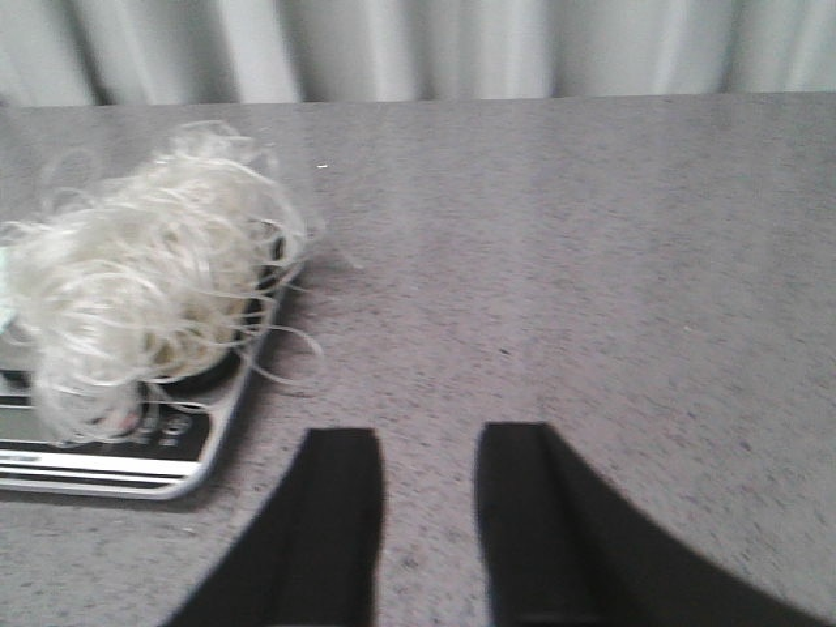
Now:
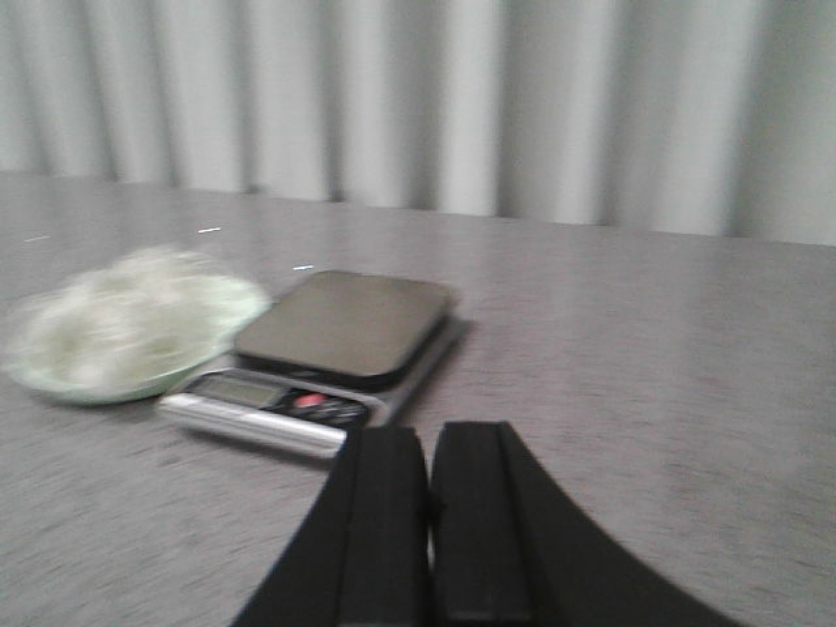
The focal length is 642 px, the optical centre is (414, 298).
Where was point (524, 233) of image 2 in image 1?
[348, 118]
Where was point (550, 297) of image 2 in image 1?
[385, 201]
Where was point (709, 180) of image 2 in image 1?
[539, 35]
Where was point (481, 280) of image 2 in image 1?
[305, 189]
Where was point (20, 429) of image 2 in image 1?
out of view
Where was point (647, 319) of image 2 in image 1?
[490, 215]
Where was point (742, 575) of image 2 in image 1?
hidden
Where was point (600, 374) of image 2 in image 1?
[447, 294]
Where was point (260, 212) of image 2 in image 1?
[18, 127]
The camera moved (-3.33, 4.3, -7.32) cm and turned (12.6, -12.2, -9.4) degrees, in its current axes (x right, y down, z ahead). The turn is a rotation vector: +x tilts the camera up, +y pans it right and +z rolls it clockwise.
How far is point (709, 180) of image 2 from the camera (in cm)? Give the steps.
Match in image 1: (539, 35)
Lens distortion: small
Without the rotation = (539, 35) rotated by (-12.6, 12.2, 9.4) degrees = (708, 211)
Parallax in y = 211 - 180 = 31 px
Pixels from centre = 211 - 298 = -87 px
Depth = (focal length * move down - pixels from centre * move ahead) / parallax = (642 * 4.3 - (-87) * (-7.32)) / 31 = (2760.6 - 636.84) / 31 = 2123.76 / 31 = 68.5 cm
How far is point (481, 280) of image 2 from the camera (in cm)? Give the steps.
Match in image 1: (305, 189)
Lens distortion: small
Without the rotation = (305, 189) rotated by (-12.6, 12.2, 9.4) degrees = (451, 327)
Parallax in y = 327 - 280 = 47 px
Pixels from centre = 327 - 298 = 29 px
Depth = (focal length * move down - pixels from centre * move ahead) / parallax = (642 * 4.3 - 29 * (-7.32)) / 47 = (2760.6 - (-212.28)) / 47 = 2972.88 / 47 = 63.3 cm
